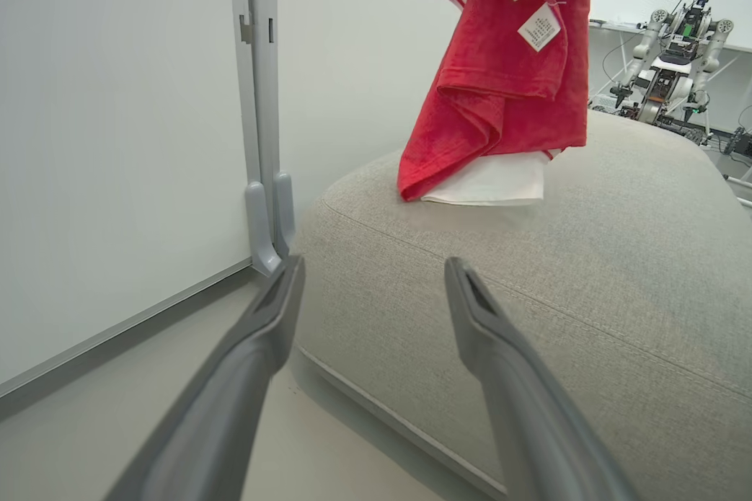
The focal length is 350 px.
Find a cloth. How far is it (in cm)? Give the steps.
Pixel: (505, 103)
Edge pixels: (427, 98), (586, 102)
Size in the image = sqrt((586 - 427)^2 + (102 - 98)^2) = 159 px
Actual size: about 15.8 cm
Depth = focal length * actual size / size in the image = 350 * 15.8 / 159 = 34.8 cm
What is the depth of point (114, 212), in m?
0.493
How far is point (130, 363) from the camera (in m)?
0.598
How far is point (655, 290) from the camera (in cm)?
29.9
